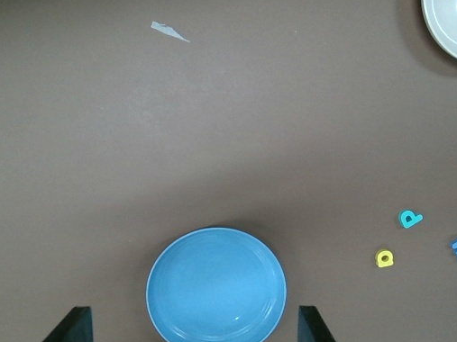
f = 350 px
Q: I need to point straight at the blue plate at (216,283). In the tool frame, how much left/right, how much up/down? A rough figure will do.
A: 1 cm to the right, 12 cm down
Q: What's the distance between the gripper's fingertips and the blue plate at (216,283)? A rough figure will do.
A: 36 cm
